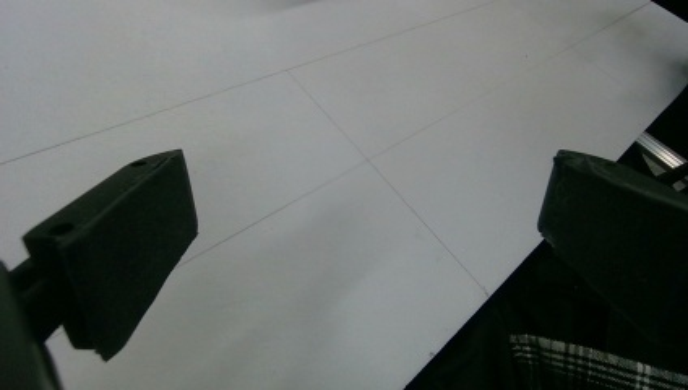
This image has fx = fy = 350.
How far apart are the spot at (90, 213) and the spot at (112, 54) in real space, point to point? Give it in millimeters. about 218 mm
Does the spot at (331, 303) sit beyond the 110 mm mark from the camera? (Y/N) Y
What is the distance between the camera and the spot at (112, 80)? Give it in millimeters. about 215 mm
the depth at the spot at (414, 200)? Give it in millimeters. about 221 mm
